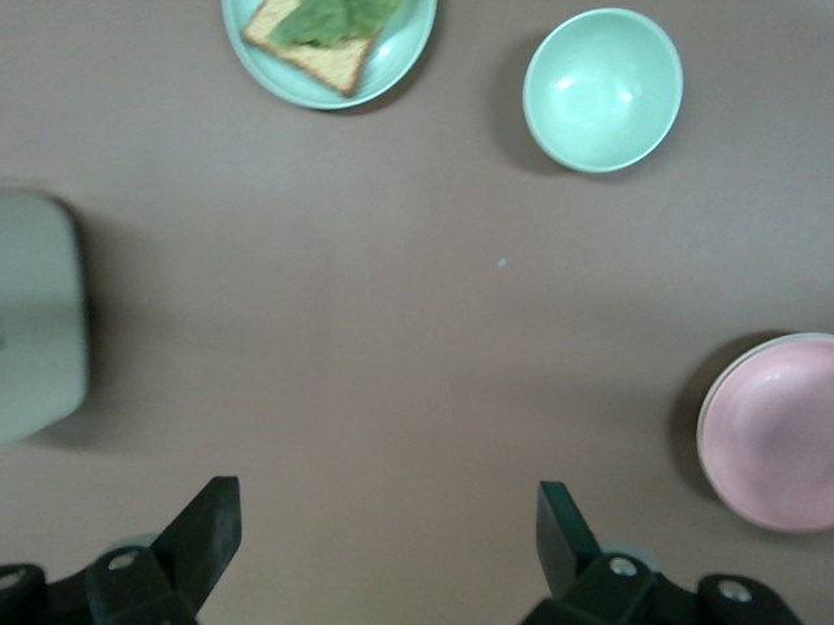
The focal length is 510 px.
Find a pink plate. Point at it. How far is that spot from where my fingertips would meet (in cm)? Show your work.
Where the fingertips would meet: pixel (389, 508), depth: about 16.4 cm
Pink plate: pixel (765, 423), depth: about 51.1 cm
Forward = object depth - fingertip depth = 51.1 - 16.4 = 34.7 cm
Right of the fingertips: about 36.2 cm
Down from the fingertips: about 4.6 cm
Distance = sqrt(forward^2 + right^2 + down^2) = sqrt(34.7^2 + 36.2^2 + 4.6^2) = 50.4 cm
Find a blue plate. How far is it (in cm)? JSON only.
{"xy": [404, 38], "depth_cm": 47.7}
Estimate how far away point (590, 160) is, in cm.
47.2
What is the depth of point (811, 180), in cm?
48.9
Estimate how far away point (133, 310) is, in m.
0.553
